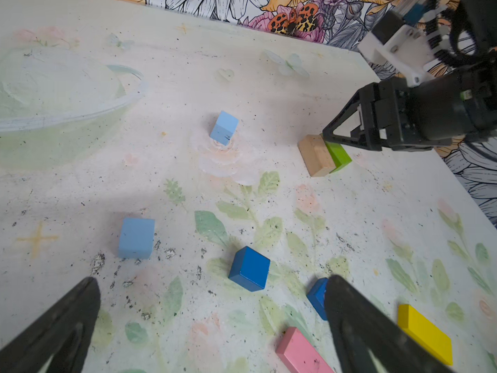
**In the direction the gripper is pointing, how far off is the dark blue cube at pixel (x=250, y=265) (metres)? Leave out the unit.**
0.107

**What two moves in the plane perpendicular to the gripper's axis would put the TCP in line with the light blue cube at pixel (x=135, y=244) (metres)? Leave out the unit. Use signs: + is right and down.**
-0.070, 0.076

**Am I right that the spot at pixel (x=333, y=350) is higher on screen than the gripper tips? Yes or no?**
No

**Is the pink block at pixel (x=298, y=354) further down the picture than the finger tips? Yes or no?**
Yes

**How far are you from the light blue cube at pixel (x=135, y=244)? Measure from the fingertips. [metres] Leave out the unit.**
0.144

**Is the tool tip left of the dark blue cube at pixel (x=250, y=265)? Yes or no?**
Yes

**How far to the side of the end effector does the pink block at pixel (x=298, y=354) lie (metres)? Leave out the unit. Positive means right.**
0.085

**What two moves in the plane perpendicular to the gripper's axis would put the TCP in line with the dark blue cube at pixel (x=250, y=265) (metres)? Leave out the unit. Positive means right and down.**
0.040, 0.114

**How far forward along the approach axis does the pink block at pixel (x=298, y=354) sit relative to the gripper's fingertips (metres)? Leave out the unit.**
0.061

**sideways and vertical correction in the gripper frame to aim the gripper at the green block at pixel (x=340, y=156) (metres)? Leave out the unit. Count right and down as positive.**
0.202, 0.073

